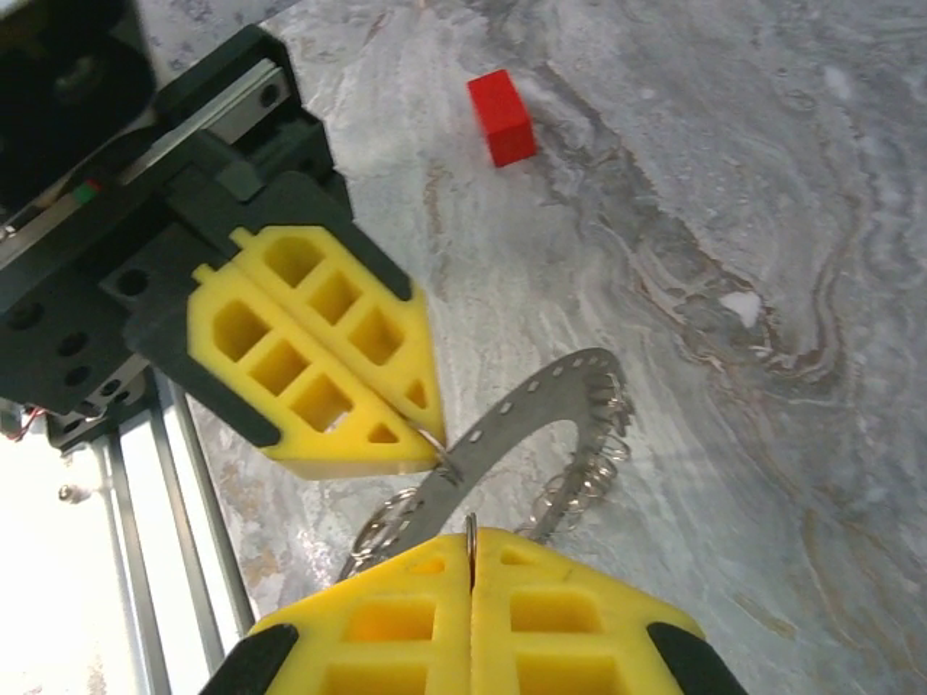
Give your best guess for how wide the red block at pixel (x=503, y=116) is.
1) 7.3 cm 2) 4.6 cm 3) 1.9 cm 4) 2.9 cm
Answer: 4
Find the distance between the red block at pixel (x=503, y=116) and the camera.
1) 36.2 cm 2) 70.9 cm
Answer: 1
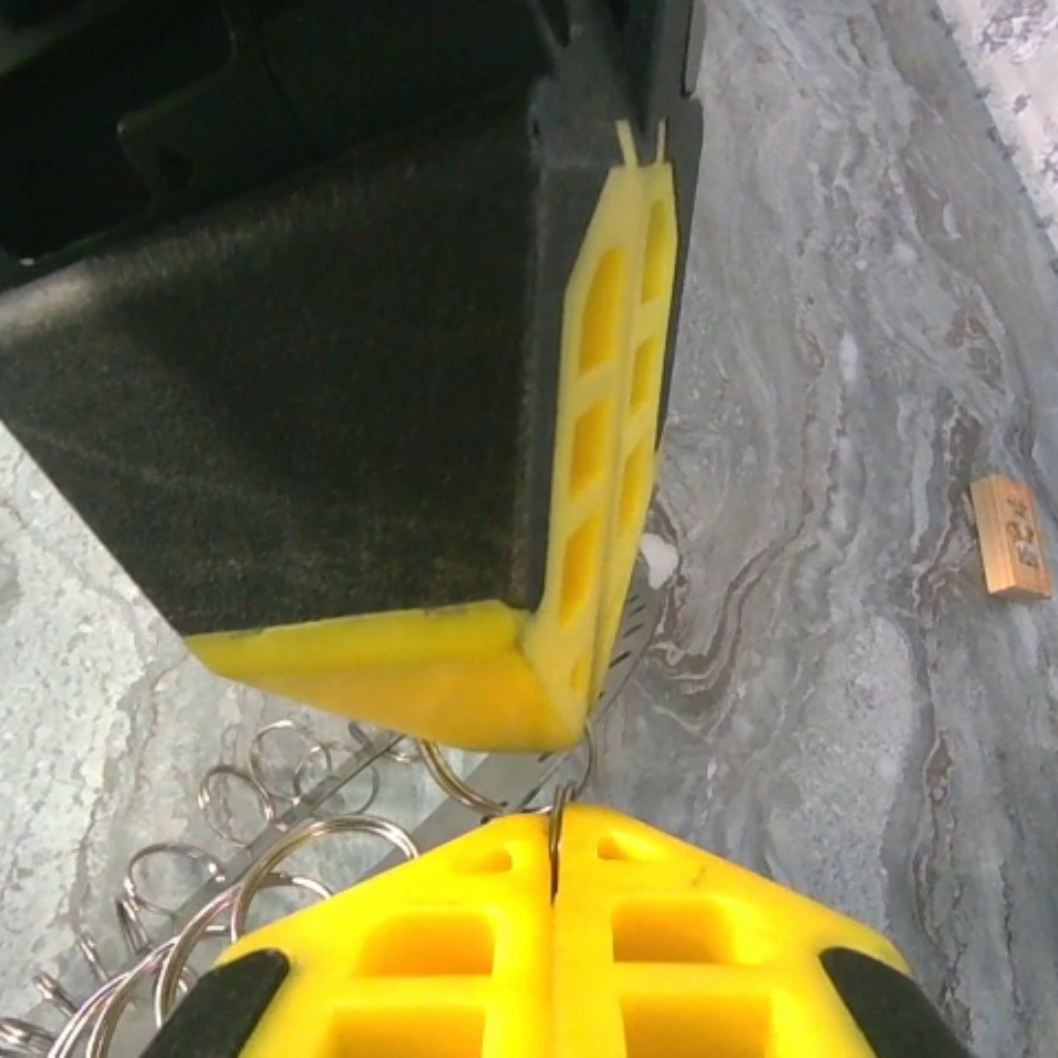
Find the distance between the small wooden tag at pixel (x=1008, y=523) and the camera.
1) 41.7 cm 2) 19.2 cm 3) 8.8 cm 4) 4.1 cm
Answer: 1
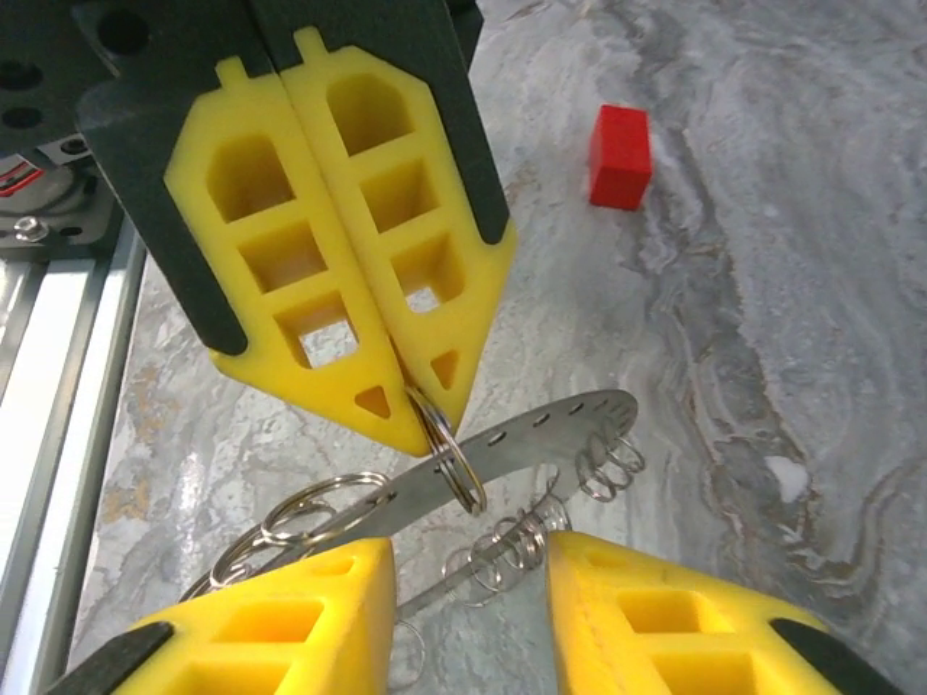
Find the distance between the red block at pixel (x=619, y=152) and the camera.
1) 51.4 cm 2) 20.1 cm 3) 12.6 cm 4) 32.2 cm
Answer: 4
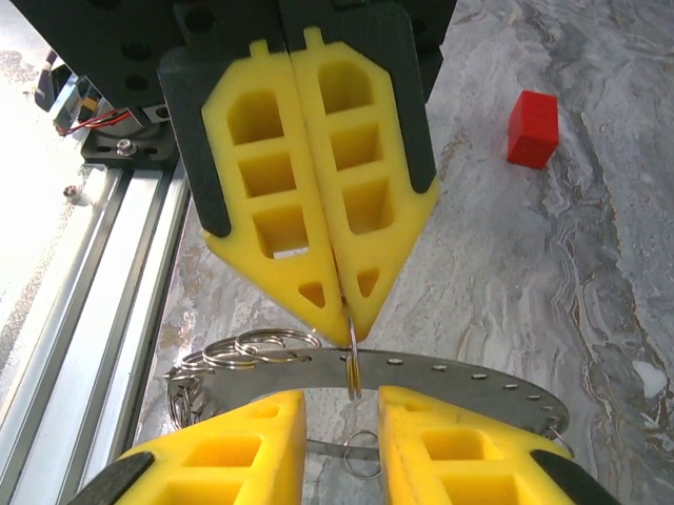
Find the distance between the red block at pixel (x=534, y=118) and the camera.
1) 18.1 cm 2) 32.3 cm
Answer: 2
